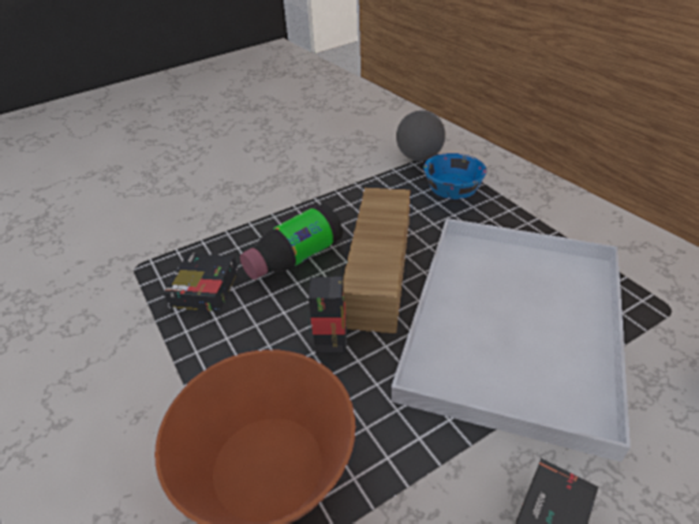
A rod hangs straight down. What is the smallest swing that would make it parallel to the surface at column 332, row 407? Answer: 24 deg
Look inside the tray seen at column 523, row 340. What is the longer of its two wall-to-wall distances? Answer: 9.0 inches
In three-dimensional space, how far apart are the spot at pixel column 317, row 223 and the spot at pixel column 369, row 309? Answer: 5.0 inches
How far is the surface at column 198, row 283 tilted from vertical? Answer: 90 deg
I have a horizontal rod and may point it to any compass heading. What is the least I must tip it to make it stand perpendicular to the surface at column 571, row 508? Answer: 90 deg
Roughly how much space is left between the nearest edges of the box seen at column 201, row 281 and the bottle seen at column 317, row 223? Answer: 0.3 inches
